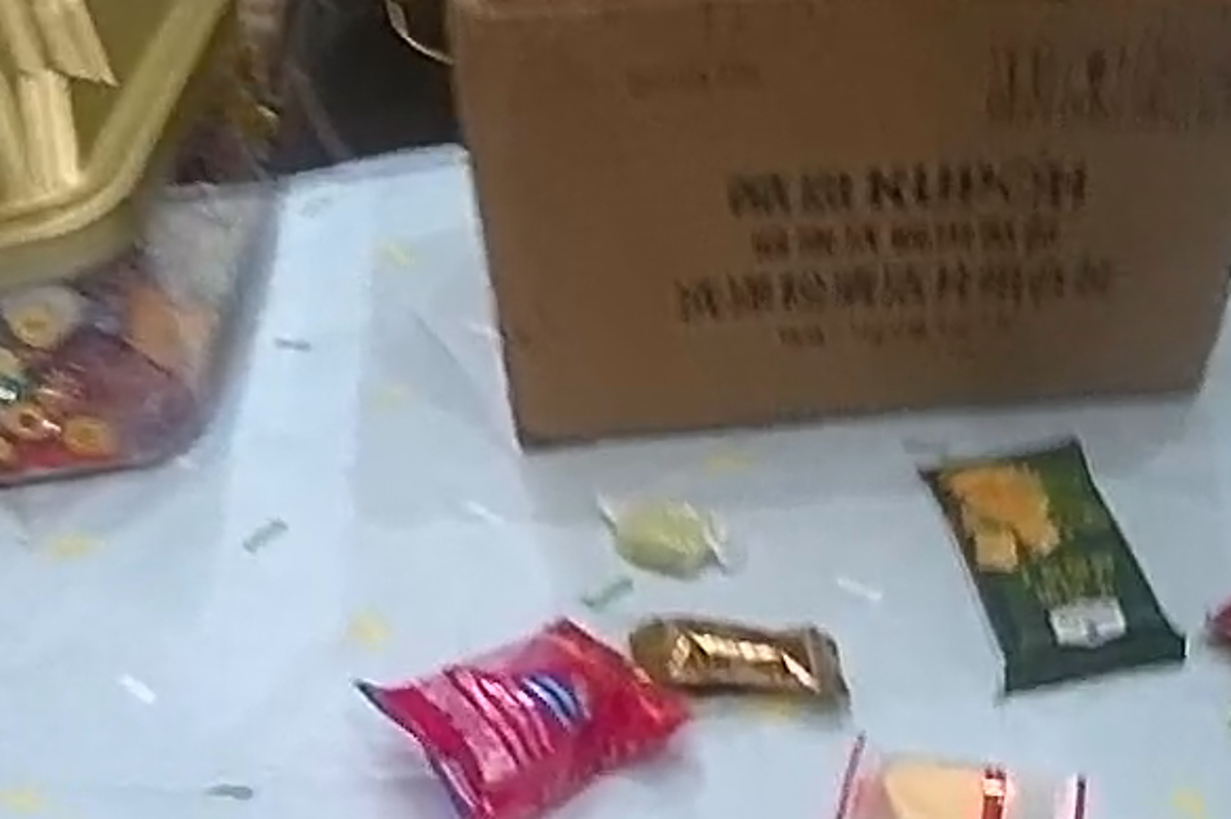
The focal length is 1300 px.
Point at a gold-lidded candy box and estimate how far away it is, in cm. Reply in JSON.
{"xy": [32, 261], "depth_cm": 34.6}
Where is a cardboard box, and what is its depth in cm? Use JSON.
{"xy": [908, 110], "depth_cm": 31.1}
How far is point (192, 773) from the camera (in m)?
0.33
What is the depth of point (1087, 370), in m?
0.38
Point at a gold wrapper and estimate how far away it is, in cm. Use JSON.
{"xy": [675, 649], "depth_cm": 32.6}
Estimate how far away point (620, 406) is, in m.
0.39
